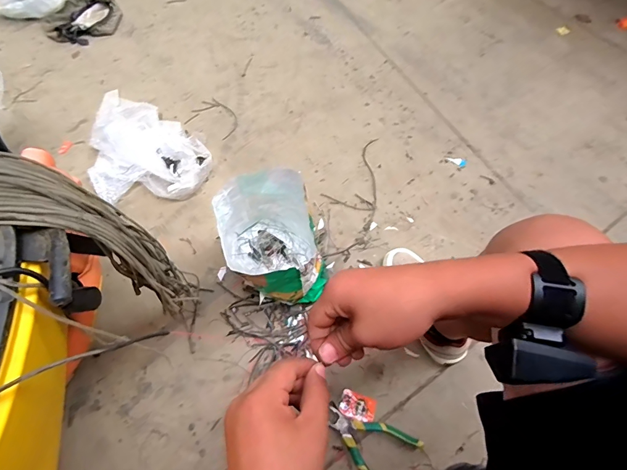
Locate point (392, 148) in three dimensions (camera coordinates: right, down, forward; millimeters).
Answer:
(222, -250, 1093)

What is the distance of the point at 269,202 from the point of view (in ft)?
2.792

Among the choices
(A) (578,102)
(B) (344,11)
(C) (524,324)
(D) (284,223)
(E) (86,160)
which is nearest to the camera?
(C) (524,324)

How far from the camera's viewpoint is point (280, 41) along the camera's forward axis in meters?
1.346

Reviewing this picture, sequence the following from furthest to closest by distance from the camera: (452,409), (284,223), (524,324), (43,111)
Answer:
1. (43,111)
2. (284,223)
3. (452,409)
4. (524,324)

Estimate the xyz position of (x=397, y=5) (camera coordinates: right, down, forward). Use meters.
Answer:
(0.318, -0.892, 1.462)

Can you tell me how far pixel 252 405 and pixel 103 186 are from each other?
0.921 m

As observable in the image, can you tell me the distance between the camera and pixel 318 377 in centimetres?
31.2

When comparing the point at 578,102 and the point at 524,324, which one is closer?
the point at 524,324

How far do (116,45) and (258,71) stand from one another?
0.594 meters

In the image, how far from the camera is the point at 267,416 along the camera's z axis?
261 millimetres

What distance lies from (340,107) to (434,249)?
1.742 ft

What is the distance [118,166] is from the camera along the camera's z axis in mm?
999

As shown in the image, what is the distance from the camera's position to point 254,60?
1.281 meters

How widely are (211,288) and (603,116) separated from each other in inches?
49.37

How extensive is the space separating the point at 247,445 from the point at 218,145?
959 millimetres

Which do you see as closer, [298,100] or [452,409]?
[452,409]

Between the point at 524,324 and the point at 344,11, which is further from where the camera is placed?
the point at 344,11

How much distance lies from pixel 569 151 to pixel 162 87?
4.224 ft

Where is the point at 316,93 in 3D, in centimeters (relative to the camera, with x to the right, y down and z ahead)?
(0.6, -45.8, 118.9)

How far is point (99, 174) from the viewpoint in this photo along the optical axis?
3.202 ft

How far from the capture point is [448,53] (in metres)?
1.297

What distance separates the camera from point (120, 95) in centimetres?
119.7
